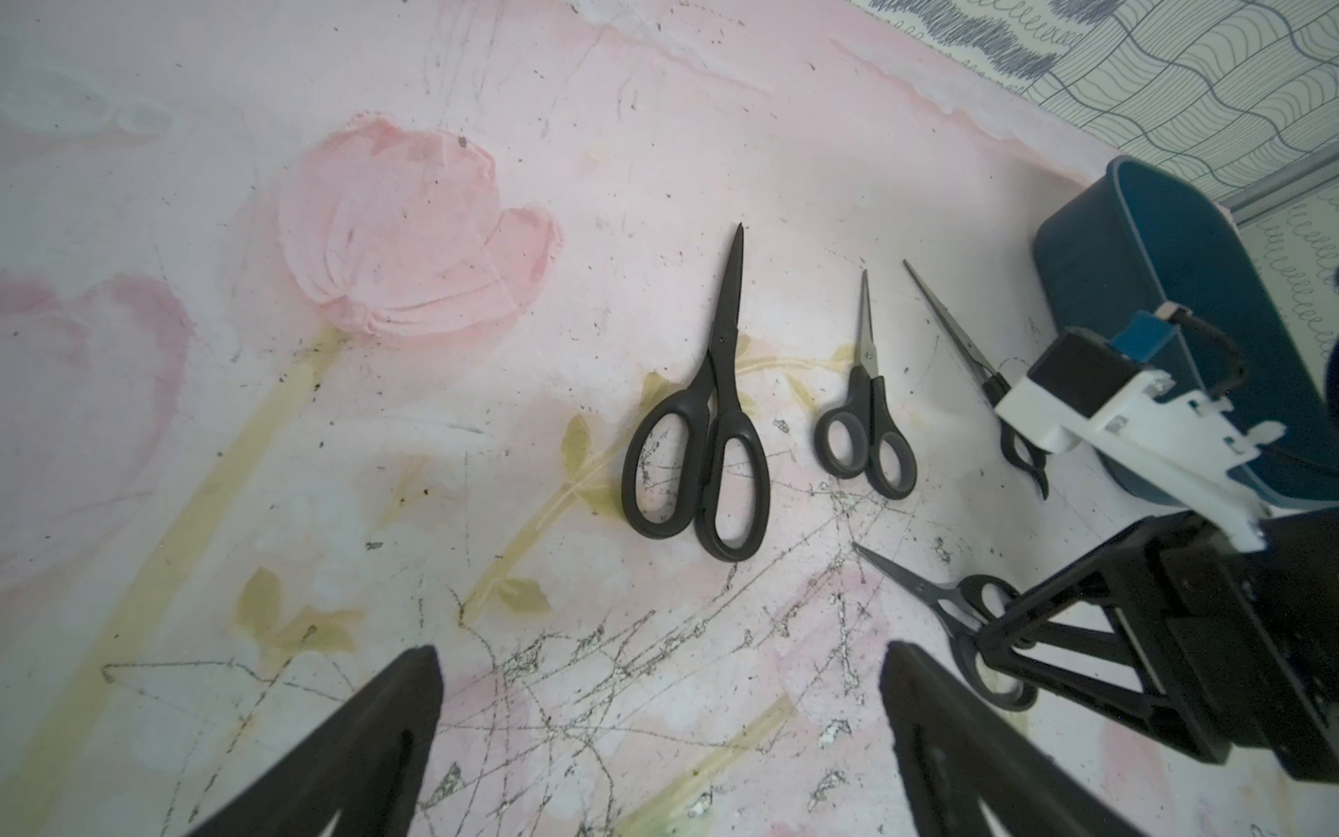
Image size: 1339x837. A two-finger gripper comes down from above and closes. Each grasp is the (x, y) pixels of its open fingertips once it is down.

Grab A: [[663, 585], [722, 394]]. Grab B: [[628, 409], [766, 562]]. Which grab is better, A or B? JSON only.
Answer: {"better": "B", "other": "finger_hits_object"}

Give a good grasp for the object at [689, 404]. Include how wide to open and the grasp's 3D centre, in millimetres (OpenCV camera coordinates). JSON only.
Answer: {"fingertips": [[607, 522], [769, 446]], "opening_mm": 89, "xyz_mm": [16, 31, 213]}

